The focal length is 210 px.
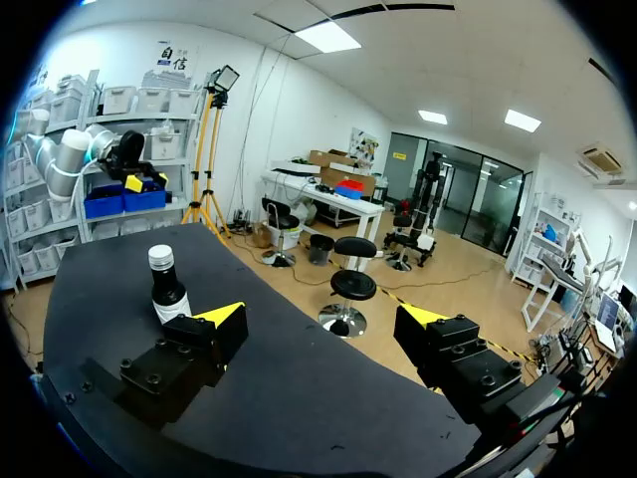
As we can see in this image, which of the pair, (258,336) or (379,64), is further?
(379,64)

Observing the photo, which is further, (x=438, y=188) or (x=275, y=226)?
(x=438, y=188)

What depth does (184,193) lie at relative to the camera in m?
1.619

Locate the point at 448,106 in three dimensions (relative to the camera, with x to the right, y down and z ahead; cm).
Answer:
(177.3, -192.9, 215.1)

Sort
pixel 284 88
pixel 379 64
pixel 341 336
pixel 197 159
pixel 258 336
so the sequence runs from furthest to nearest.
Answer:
pixel 284 88
pixel 379 64
pixel 197 159
pixel 341 336
pixel 258 336

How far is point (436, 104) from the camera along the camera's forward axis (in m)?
2.260

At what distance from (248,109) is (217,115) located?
1.758ft

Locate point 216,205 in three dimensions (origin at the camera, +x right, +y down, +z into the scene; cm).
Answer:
(-106.7, -34.9, 186.2)

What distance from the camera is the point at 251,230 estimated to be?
2.416m

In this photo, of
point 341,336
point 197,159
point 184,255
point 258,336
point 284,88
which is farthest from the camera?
point 284,88

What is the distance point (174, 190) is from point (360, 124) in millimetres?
3048

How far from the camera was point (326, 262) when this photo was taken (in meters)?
2.056

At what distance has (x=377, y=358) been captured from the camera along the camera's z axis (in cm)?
110.6

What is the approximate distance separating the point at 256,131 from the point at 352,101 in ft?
5.949

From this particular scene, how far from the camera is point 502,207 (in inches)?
111.81

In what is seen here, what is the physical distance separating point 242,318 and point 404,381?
1.216 feet

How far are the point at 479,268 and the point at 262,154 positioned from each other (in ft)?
10.913

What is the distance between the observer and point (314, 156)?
2.659m

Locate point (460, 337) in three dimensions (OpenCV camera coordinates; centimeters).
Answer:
(5.5, 3.9, 6.6)

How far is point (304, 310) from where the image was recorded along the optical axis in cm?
143.0

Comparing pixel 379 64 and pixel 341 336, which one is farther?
pixel 379 64

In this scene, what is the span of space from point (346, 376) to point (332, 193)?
1.736 meters

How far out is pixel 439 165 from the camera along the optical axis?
2.114m
